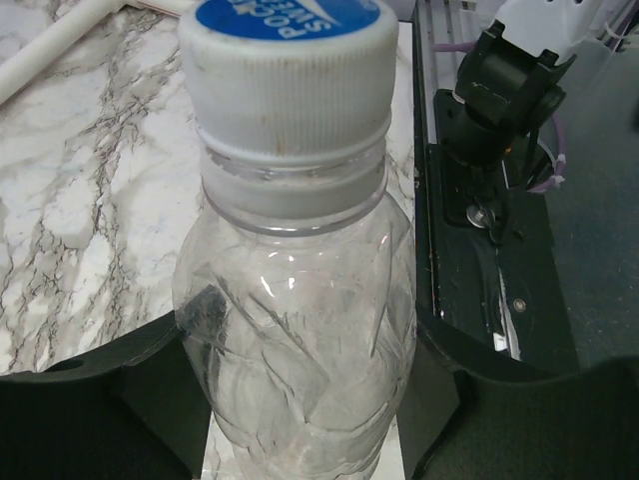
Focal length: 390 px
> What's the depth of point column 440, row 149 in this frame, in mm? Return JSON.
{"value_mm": 446}
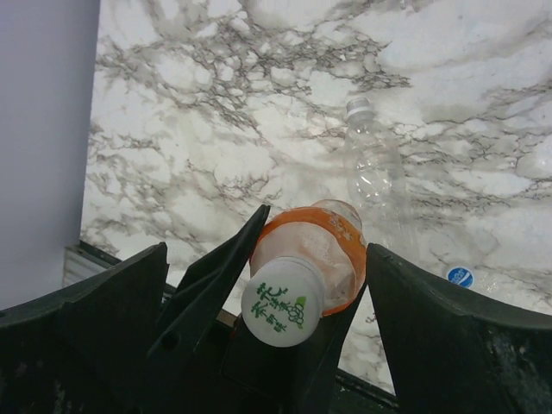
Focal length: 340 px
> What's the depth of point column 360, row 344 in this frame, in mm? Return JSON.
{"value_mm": 449}
